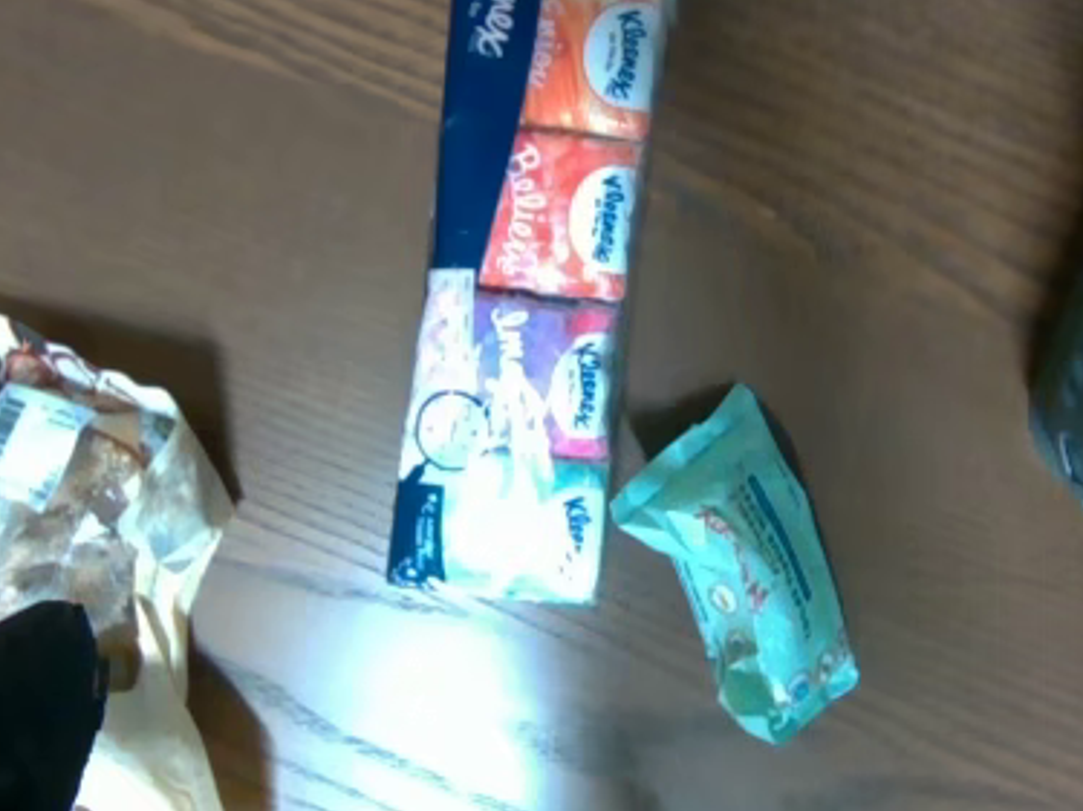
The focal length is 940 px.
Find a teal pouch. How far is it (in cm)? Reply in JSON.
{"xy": [714, 509], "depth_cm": 32.9}
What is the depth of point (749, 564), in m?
0.329
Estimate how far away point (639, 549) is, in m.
0.381
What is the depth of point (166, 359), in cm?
37.7
